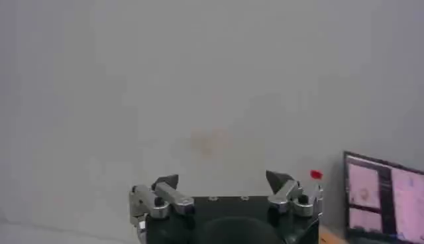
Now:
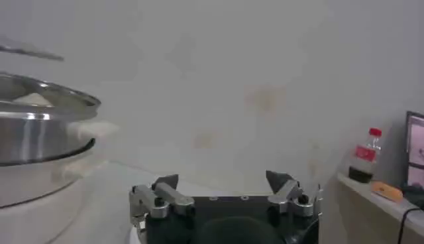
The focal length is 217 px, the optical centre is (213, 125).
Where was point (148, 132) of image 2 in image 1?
[73, 186]
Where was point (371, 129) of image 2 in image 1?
[312, 172]
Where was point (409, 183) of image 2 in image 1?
[351, 227]
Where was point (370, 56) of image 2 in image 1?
[304, 98]
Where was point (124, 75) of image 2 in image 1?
[45, 123]
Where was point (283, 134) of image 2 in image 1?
[226, 180]
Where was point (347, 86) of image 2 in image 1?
[286, 128]
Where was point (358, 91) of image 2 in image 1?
[297, 133]
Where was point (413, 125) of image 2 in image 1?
[350, 165]
